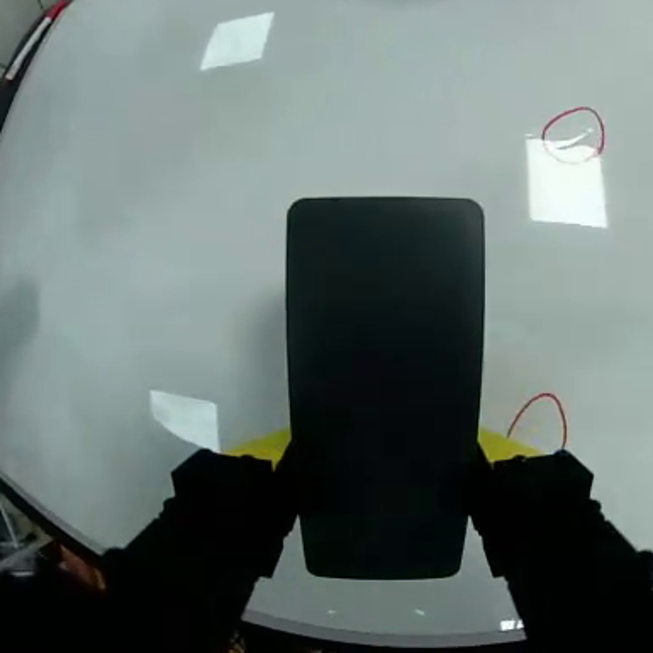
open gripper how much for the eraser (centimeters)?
4.8
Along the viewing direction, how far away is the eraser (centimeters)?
8.6
